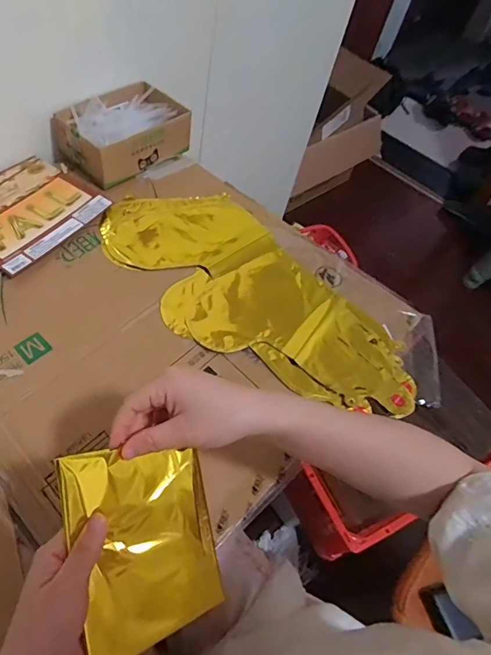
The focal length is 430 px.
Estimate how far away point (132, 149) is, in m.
0.677
